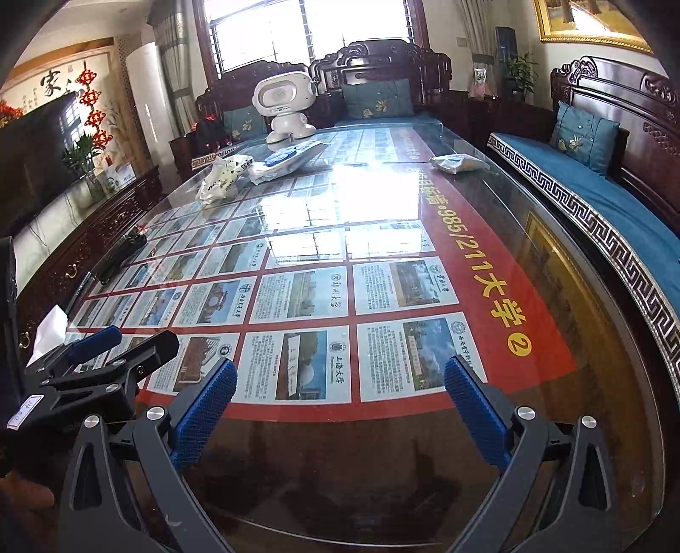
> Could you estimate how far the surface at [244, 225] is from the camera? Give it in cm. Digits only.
39.9
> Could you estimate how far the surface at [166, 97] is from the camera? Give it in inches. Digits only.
60.2
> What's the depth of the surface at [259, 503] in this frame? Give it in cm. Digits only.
12.2
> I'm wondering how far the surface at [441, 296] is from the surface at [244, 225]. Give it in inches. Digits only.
12.5
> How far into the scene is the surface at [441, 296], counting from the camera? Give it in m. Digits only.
0.233
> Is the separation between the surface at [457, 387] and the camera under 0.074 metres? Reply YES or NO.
NO
